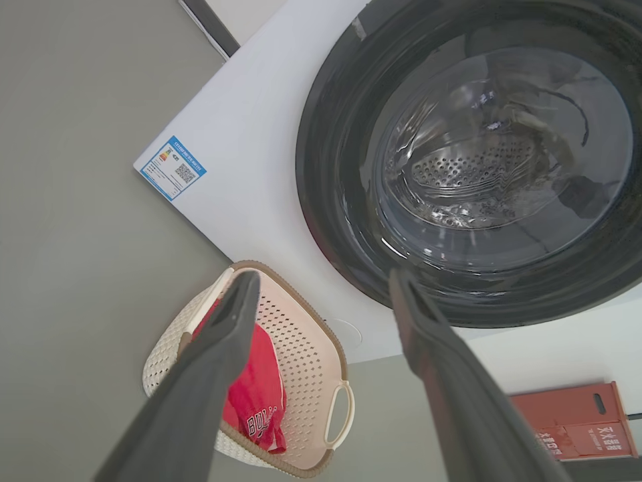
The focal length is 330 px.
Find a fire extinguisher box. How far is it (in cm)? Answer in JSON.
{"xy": [575, 416], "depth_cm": 129.0}
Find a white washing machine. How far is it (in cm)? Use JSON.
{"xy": [489, 144], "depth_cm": 42.8}
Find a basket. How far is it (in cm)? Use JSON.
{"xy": [311, 357], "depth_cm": 59.4}
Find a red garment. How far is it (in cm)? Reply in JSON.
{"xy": [254, 409], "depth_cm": 47.0}
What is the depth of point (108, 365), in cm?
42.2
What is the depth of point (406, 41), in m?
0.32
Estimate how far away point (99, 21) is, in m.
0.61
